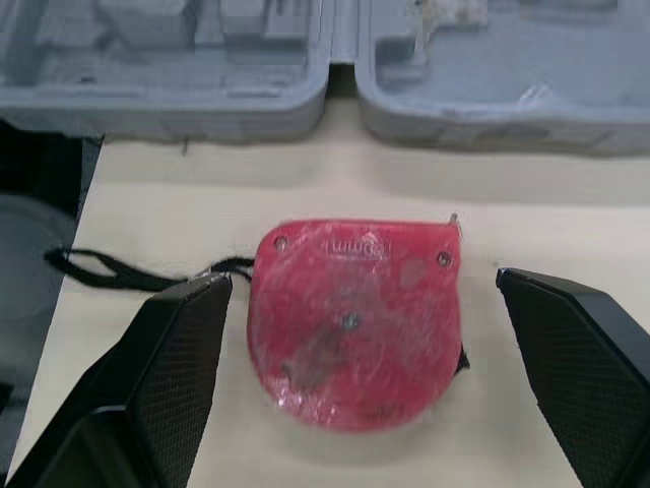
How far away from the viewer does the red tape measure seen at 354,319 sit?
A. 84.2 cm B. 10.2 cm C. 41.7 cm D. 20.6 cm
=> B. 10.2 cm
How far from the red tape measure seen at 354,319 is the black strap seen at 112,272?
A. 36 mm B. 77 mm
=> B. 77 mm
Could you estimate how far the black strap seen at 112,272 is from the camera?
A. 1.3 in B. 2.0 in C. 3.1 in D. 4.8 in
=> D. 4.8 in
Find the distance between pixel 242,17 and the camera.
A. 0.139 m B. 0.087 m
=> A. 0.139 m
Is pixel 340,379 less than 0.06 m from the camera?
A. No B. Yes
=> A. No
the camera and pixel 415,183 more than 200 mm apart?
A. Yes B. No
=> B. No
